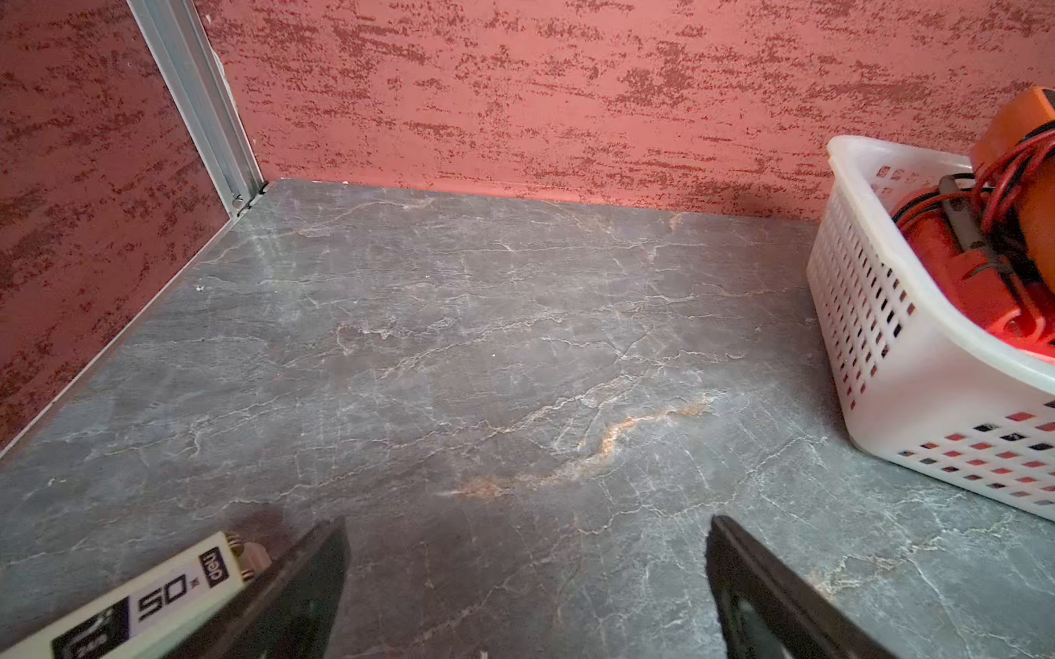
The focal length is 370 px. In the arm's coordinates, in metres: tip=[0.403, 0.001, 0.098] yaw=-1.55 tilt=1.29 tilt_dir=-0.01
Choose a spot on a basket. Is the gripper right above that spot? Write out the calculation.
Basket: at (947, 399)
Spot straight below the gripper: (504, 619)
Offset right in the image ≈ 0.195 m
Offset up in the image ≈ 0.067 m
Image right, in the arm's axes = (cos(yaw), sin(yaw)) = (cos(-1.55), sin(-1.55)) = (0.021, -1.000)
Image up, in the arm's axes = (-sin(yaw), cos(yaw)) = (1.000, 0.021)
Move = offset right × image right + offset up × image up = 0.195 × (0.021, -1.000) + 0.067 × (1.000, 0.021) = (0.071, -0.194) m
Target = tip + move = (0.403, 0.001) + (0.071, -0.194) = (0.474, -0.193) m
Length of the move = √(0.071² + (-0.194)²) = 0.207 m
Lined up (within 0.02 m)? 0.207 ≥ 0.02, so no
